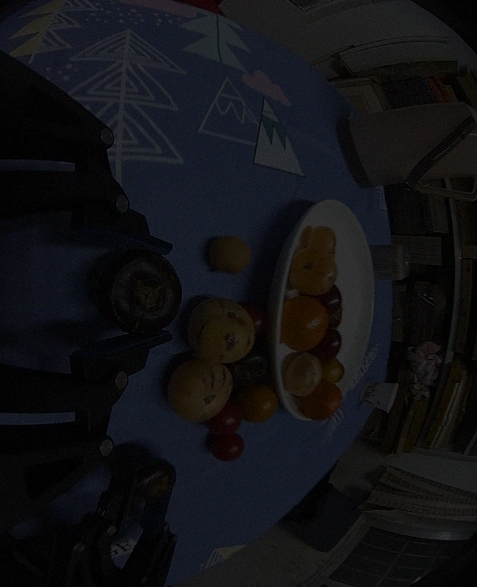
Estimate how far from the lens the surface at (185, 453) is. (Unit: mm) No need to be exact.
It's roughly 164 mm from the lens.
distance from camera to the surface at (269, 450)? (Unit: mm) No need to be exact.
Roughly 241 mm.
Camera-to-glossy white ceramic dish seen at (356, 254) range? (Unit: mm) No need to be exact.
307 mm.
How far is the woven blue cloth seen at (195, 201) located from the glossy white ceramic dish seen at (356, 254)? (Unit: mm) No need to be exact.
About 253 mm, straight-line.
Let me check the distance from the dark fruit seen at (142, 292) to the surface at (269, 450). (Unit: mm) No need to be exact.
I'd say 258 mm.
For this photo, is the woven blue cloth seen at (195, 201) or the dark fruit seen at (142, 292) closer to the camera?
The dark fruit is closest.
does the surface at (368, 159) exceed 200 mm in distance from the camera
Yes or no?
Yes
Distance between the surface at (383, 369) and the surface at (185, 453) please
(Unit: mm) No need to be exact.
Looks like 664 mm.
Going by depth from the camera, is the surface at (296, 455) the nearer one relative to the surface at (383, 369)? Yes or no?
Yes
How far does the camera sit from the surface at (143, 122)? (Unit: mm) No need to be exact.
122 mm from the camera.
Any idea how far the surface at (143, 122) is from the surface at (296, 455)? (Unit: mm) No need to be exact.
I'd say 440 mm.
